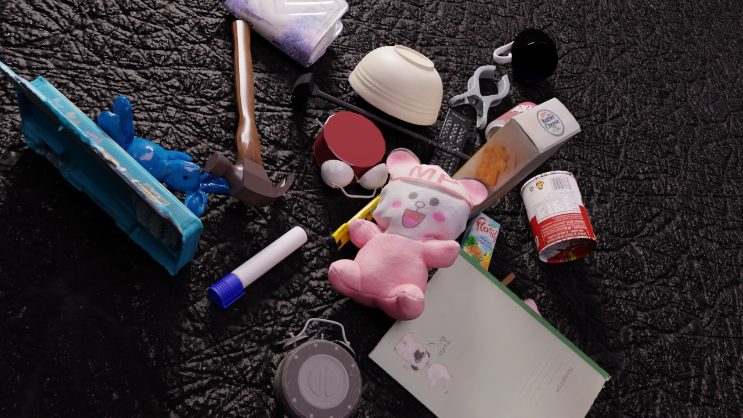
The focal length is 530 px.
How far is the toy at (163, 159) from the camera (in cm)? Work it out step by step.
Edges: (116, 97), (222, 194)
Actual size parallel to the image plane ≈ 16.0 cm
Size in the image = sqrt((222 - 116)^2 + (194 - 97)^2) = 144 px
Depth = focal length * actual size / size in the image = 530 * 16.0 / 144 = 58.9 cm
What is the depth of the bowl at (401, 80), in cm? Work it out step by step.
Edges: (351, 72), (438, 116)
Actual size parallel to the image plane ≈ 14.8 cm
Size in the image = sqrt((438 - 351)^2 + (116 - 72)^2) = 97 px
Depth = focal length * actual size / size in the image = 530 * 14.8 / 97 = 80.9 cm
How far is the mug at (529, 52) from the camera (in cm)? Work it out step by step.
Edges: (498, 62), (543, 31)
Actual size parallel to the image plane ≈ 10.8 cm
Size in the image = sqrt((543 - 498)^2 + (62 - 31)^2) = 55 px
Depth = focal length * actual size / size in the image = 530 * 10.8 / 55 = 104.1 cm
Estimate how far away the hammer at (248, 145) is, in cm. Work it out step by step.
Edges: (232, 24), (283, 194)
Actual size parallel to the image plane ≈ 23.4 cm
Size in the image = sqrt((283 - 232)^2 + (194 - 24)^2) = 177 px
Depth = focal length * actual size / size in the image = 530 * 23.4 / 177 = 70.1 cm
